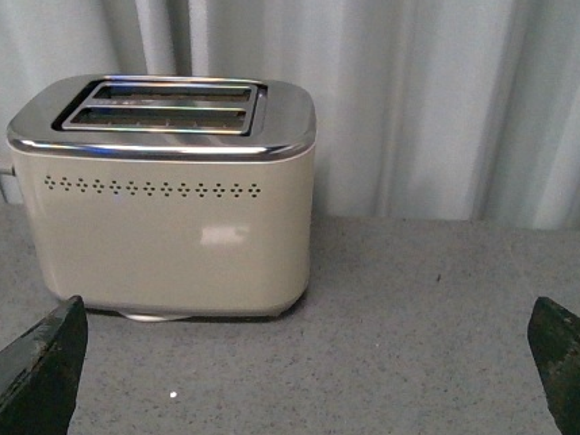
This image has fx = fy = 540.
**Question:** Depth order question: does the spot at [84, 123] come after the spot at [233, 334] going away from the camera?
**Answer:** No

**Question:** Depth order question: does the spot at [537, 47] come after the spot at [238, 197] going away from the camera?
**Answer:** Yes

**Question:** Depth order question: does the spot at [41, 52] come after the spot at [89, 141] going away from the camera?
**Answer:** Yes

